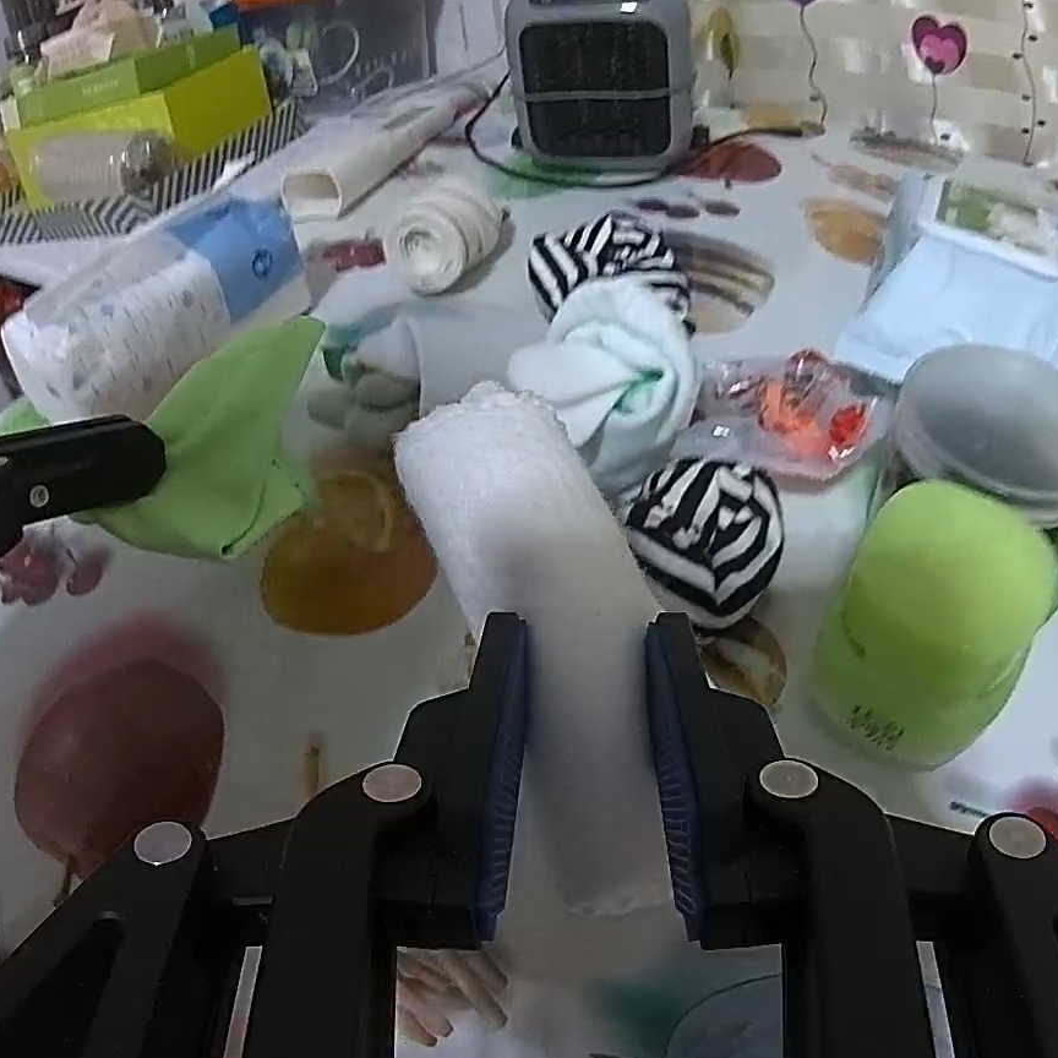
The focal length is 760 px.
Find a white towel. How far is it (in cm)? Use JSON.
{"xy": [614, 364], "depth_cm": 23.7}
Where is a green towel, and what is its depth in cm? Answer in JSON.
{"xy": [225, 485], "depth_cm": 17.3}
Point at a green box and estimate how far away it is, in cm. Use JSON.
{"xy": [178, 60], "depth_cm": 53.8}
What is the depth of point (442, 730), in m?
0.09
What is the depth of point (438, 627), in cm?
22.4
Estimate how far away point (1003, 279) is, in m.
0.24
